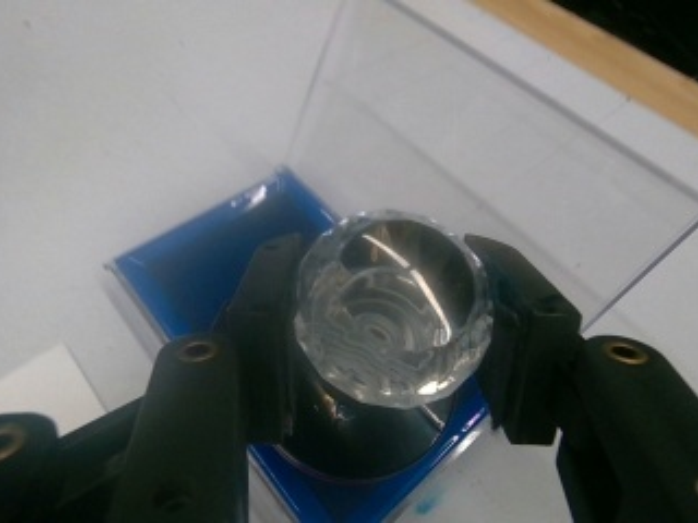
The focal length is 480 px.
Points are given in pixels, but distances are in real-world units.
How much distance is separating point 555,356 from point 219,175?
192mm

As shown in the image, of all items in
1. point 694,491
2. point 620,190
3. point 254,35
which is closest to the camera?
point 694,491

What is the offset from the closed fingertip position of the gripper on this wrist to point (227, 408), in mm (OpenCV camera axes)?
(-23, 12, -53)

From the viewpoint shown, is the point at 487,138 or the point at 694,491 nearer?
the point at 694,491

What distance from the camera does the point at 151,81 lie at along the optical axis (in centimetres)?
26.8

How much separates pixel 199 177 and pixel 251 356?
17.4 cm

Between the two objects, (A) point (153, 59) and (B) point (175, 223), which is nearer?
(B) point (175, 223)

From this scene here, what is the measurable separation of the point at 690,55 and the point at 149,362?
1.821 m

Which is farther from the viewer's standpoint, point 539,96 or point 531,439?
point 539,96

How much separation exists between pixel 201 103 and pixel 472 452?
22.1 centimetres

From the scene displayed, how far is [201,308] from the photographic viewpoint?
175 mm

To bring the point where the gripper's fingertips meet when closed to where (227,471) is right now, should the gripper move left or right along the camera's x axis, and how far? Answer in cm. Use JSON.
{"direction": "left", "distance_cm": 2.1}

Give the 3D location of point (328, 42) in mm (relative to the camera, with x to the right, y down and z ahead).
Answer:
(-14, -143, 307)

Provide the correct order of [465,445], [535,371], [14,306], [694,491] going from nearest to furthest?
1. [694,491]
2. [535,371]
3. [465,445]
4. [14,306]

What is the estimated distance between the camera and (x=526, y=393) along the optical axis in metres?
0.079

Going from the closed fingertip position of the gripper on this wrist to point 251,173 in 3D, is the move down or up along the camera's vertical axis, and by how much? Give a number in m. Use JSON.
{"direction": "up", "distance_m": 0.051}

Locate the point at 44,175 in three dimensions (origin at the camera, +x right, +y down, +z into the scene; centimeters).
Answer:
(-14.5, -4.1, 22.2)

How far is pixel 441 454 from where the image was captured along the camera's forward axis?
15.2cm

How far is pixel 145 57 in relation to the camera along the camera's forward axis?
0.280 m

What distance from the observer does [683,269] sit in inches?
8.96

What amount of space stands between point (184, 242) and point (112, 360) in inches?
2.04

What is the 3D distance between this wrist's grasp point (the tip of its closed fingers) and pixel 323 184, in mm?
133

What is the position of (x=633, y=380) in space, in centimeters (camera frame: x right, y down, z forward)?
(3.8, 1.6, 6.4)

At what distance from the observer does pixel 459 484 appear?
6.40 inches

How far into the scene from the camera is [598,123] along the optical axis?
0.286m

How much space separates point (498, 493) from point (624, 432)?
0.122 meters

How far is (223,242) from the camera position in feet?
0.632
